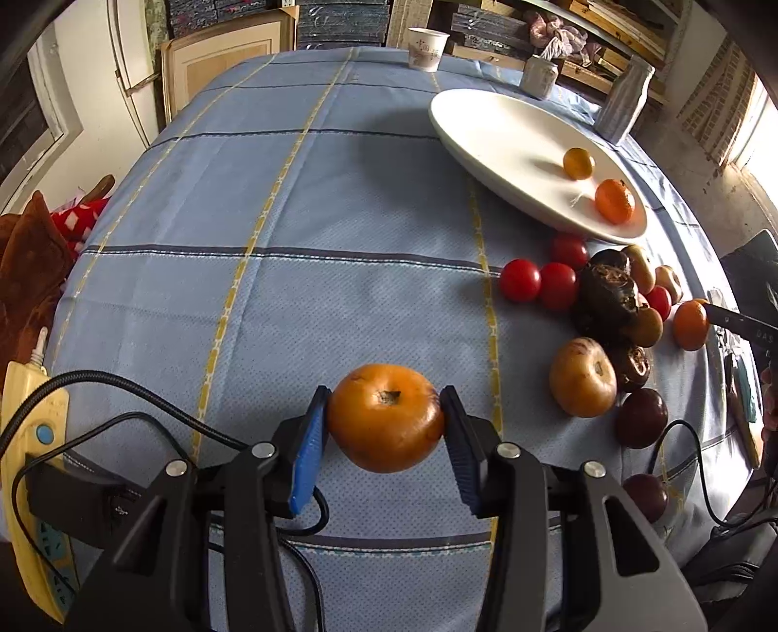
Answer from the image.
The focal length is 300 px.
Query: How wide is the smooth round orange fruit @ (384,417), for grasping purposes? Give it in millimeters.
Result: 42 mm
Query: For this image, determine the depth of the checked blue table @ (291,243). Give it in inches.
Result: 7 in
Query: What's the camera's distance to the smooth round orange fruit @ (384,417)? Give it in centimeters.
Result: 10 cm
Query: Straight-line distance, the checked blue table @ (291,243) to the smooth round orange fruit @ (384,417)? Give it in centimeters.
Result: 14 cm
